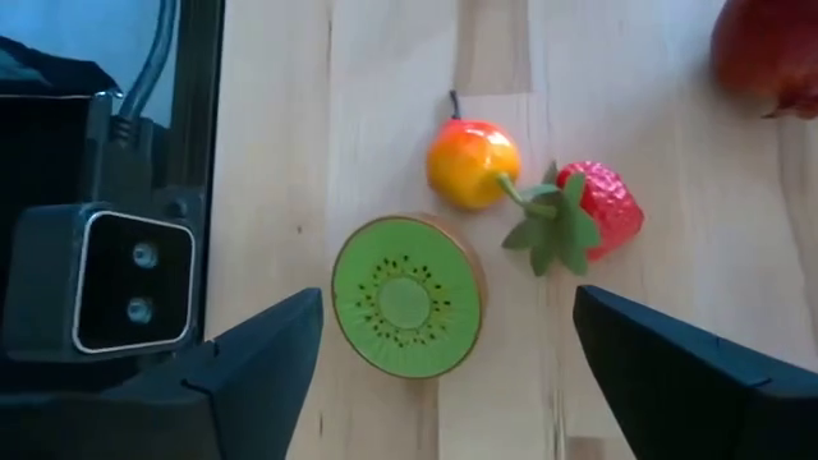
width of the halved kiwi, in inches? Format: JSON
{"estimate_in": 1.9}
Give me the range from the camera to the dark red fruit at (767, 58). (in inches) Format: JSON
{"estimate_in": 4.9}
What's the z-distance of the strawberry from the camera, in inches? Format: JSON
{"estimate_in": 4.9}
